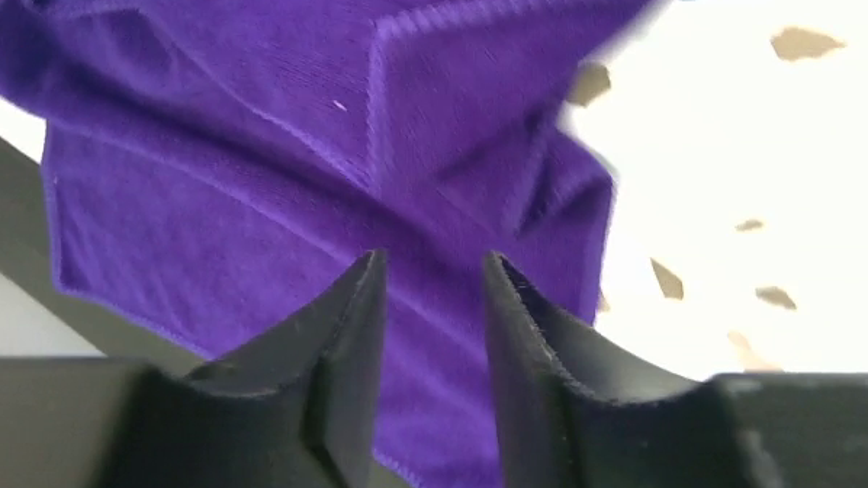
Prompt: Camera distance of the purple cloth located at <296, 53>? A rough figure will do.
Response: about 196 millimetres

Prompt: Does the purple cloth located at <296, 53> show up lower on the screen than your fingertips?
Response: no

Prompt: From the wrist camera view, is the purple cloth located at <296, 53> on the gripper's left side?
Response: yes

